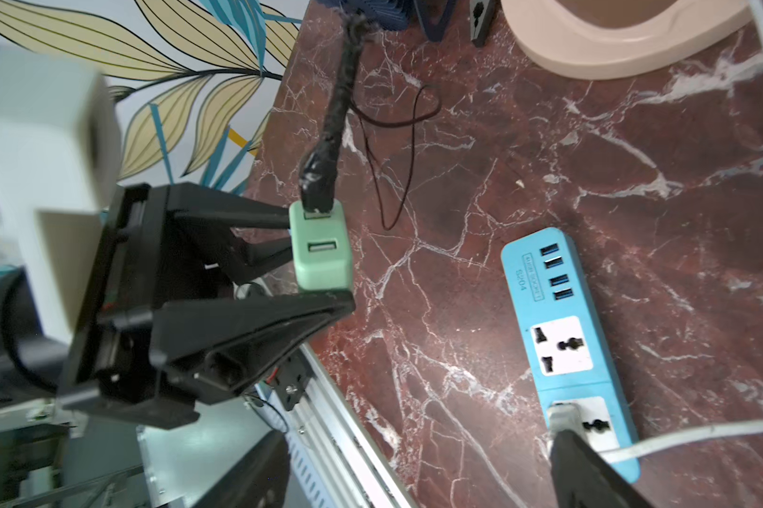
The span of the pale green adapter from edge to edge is 1.0 inches.
